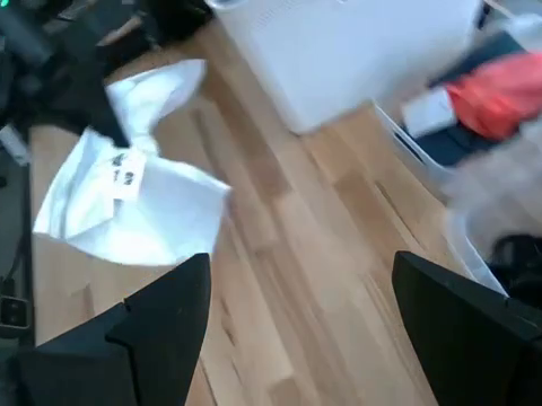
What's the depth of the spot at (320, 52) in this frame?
0.378 m.
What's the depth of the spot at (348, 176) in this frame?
0.441 m.
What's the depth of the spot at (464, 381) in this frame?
0.073 m.
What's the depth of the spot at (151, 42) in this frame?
0.716 m.
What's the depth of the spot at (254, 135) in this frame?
0.520 m.
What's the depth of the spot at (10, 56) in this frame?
0.271 m.
